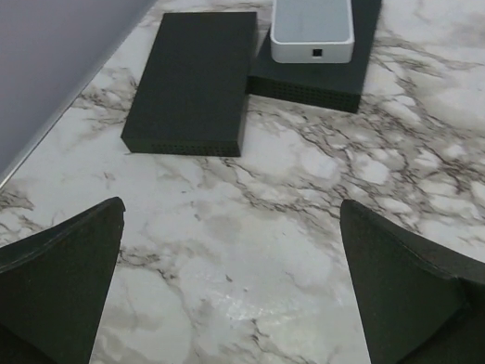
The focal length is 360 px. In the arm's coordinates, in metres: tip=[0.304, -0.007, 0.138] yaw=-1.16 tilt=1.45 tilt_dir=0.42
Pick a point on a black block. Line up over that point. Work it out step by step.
Black block: pixel (187, 110)
Spot straight below the gripper: (252, 286)
Error right in the image ≈ -0.053 m
Error up in the image ≈ 0.140 m
Image right, in the arm's axes = (cos(yaw), sin(yaw)) = (cos(-1.16), sin(-1.16)) = (0.399, -0.917)
Image up, in the arm's axes = (-sin(yaw), cos(yaw)) = (0.917, 0.399)
Move = error right × image right + error up × image up = -0.053 × (0.399, -0.917) + 0.140 × (0.917, 0.399) = (0.107, 0.104) m
New position = tip + move = (0.304, -0.007) + (0.107, 0.104) = (0.411, 0.097) m
Distance to move = √(0.107² + 0.104²) = 0.149 m
Lined up before the move (within 0.02 m)? 0.149 ≥ 0.02, so no
